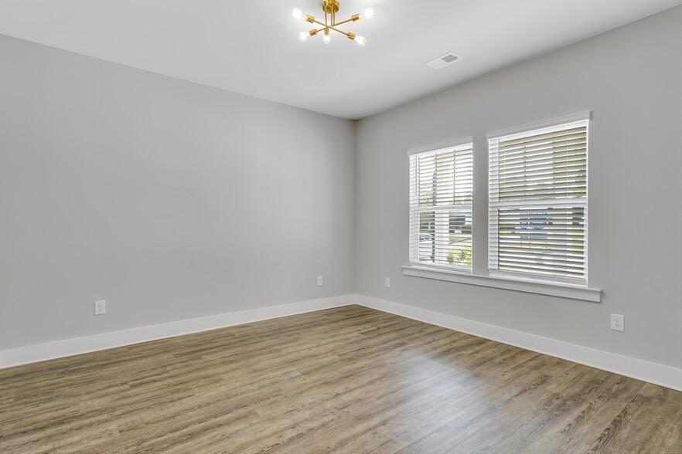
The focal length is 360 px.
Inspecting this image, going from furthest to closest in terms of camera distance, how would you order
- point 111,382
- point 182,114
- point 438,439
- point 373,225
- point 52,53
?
point 373,225
point 182,114
point 52,53
point 111,382
point 438,439

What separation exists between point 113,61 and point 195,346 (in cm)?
280

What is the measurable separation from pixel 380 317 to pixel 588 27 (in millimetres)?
3463

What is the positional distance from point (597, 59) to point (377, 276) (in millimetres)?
3299

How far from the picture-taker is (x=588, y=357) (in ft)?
9.55

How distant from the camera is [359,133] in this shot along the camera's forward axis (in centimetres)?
527

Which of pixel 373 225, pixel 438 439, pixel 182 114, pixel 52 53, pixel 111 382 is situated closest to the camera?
pixel 438 439

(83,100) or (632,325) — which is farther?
(83,100)

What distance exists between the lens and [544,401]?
2.33 meters

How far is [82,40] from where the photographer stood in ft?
9.82

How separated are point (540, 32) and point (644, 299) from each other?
86.0 inches

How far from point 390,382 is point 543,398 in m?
1.00

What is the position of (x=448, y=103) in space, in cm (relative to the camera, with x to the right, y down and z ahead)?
(121, -138, 403)

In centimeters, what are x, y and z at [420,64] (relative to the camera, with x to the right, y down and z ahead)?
(75, -154, 340)

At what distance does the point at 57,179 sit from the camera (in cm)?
314

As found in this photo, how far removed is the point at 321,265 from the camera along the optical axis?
4957 millimetres

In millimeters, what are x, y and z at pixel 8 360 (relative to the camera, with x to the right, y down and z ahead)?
(-2683, 1081, 2904)

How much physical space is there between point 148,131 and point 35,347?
7.02 feet

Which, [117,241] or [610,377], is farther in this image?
[117,241]

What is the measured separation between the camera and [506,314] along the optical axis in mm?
3482

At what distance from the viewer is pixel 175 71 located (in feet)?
11.8

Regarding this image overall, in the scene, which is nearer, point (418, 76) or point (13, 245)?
point (13, 245)

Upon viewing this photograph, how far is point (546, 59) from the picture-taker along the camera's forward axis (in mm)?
3203
